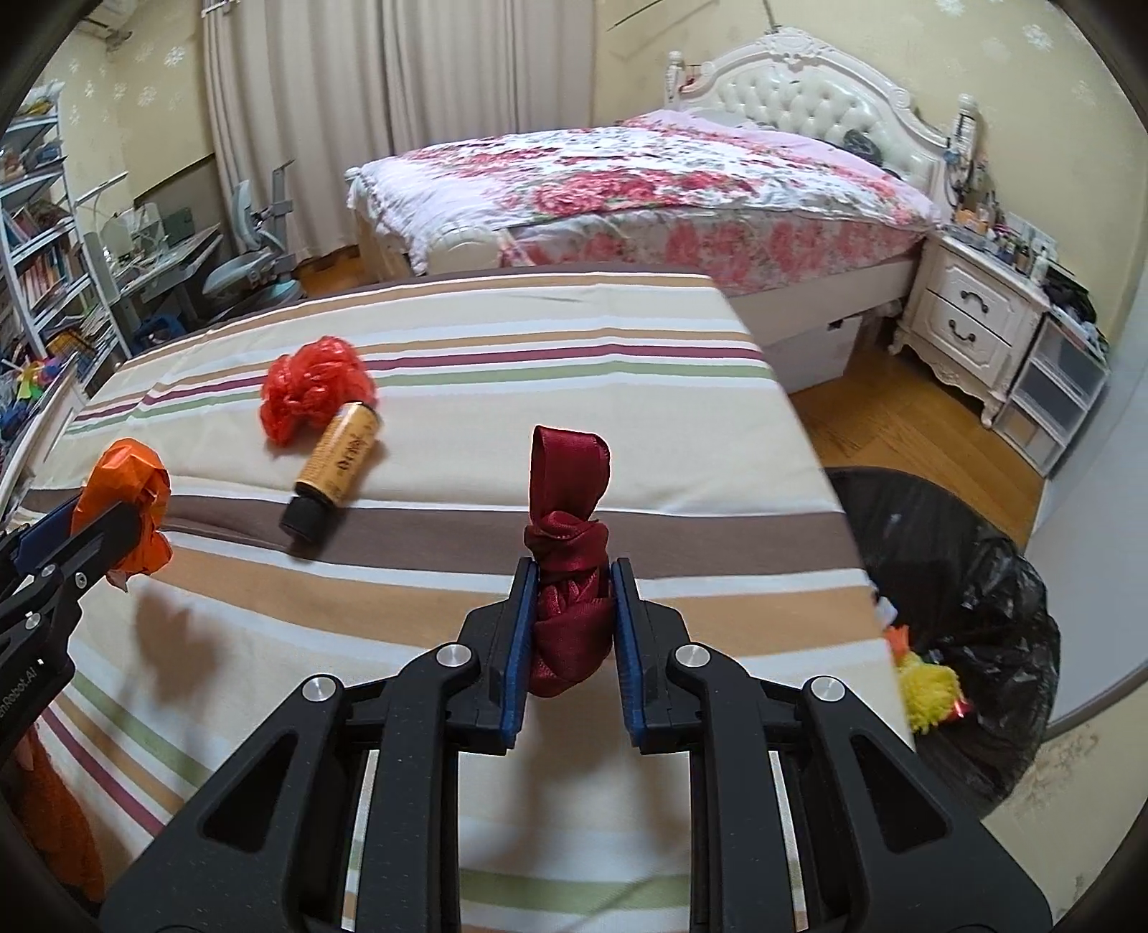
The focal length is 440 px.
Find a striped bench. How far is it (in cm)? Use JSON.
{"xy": [431, 575], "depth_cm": 15.9}
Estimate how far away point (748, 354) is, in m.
0.25
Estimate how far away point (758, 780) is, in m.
0.05
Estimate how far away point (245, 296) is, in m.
1.68
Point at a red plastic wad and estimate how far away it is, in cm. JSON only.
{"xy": [313, 392], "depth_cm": 19.4}
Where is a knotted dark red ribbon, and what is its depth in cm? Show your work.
Pixel: (567, 575)
Edges: (536, 562), (608, 560)
Apparent size = √((608 - 536)² + (562 - 560)²) = 72 px
Physical size ≈ 1.9 cm
Depth = focal length · physical size / apparent size = 440 · 1.9 / 72 = 11.6 cm
